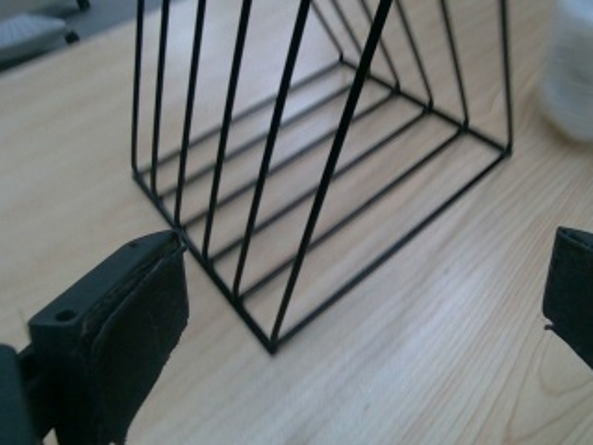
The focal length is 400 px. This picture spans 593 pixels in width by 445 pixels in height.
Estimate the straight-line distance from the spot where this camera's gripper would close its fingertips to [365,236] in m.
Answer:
0.117

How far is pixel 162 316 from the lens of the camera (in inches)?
3.22

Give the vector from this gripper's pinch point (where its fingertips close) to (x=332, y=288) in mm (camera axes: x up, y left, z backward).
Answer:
(-27, -3, -98)

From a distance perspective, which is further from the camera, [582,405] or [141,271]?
[582,405]

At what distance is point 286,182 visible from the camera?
0.259 meters

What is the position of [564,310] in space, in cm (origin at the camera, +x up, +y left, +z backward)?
(-1.9, -5.8, -8.3)

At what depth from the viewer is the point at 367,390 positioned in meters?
0.177

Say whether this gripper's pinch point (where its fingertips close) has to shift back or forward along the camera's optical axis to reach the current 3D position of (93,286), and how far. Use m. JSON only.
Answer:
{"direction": "back", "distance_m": 0.044}

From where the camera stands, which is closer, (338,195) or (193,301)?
(193,301)

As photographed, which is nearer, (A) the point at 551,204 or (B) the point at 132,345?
(B) the point at 132,345

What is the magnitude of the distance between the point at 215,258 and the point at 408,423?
12.9 centimetres

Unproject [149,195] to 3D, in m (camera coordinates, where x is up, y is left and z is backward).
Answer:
(0.017, 0.093, -0.263)

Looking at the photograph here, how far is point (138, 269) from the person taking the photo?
76 millimetres

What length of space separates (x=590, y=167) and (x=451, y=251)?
0.112m

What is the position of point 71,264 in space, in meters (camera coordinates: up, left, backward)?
(-0.024, 0.129, -0.239)

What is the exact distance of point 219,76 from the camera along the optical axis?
1.120ft

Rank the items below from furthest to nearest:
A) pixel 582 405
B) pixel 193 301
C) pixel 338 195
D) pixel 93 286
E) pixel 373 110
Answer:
1. pixel 373 110
2. pixel 338 195
3. pixel 193 301
4. pixel 582 405
5. pixel 93 286

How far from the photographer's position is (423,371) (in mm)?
179

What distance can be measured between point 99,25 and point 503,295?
1949 mm

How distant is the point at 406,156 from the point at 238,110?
134 mm

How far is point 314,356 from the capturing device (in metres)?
0.190

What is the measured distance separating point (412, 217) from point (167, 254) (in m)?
0.173

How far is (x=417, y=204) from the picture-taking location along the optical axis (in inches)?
9.28

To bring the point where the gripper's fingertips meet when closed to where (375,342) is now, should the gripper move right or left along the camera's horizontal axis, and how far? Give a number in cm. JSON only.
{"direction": "right", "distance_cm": 2.1}

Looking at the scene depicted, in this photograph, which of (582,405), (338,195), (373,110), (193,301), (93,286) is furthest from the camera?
(373,110)

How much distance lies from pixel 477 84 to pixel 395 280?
7.28 inches

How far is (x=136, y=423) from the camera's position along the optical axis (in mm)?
182
